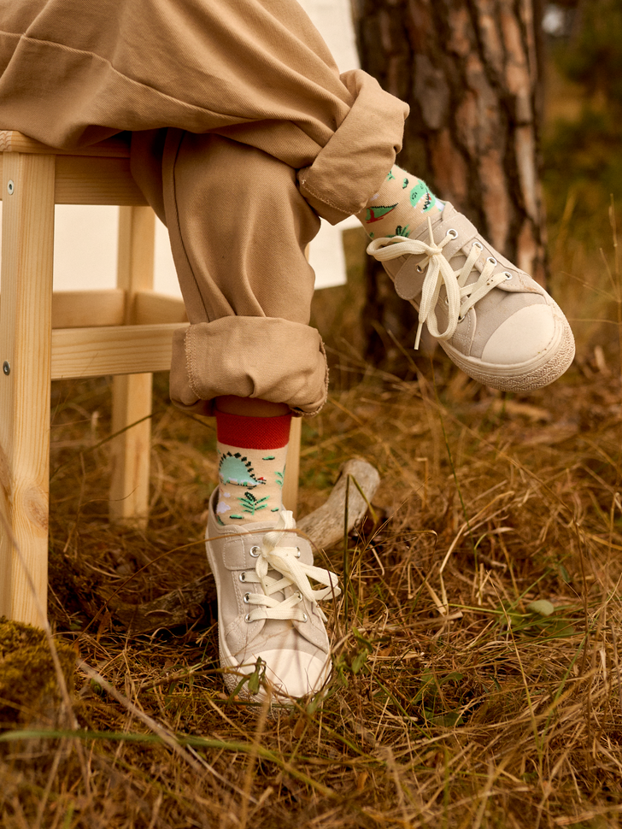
Can you tell how far the canvas sneaker at 269,607 is from the camera (centimeters)? Round it. Answer in JSON.
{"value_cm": 89}
how far away is the red sock cuff at 253,431 from the camera in this shot
Give it in centimeters. Round it. Answer in JSON.
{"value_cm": 92}
What's the camera's distance to the rubber toe cap at 521,337 (centimeters)? Round it. Answer in JSON.
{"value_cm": 91}
The rolled pant cuff at 249,364 — depth (centimeters)? Round it. Answer in JSON.
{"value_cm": 86}
How far away from the viewer does the spot at 44,671 sit (centimeters)? Round it. Answer in JSON.
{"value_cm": 78}
